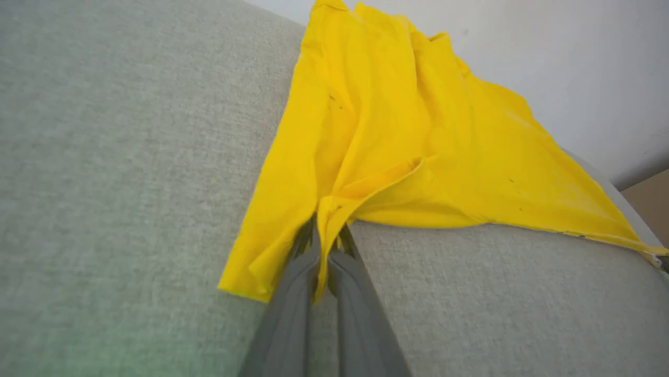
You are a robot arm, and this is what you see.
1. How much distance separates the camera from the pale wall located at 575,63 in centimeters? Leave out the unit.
48.1
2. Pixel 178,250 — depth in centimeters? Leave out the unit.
8.2
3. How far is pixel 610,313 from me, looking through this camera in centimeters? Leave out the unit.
16.1
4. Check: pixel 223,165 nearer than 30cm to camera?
yes
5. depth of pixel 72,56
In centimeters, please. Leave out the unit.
11.2
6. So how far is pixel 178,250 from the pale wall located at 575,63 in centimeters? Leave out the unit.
70.5
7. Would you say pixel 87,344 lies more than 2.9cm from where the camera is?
yes
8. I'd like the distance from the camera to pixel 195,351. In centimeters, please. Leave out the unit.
7.0
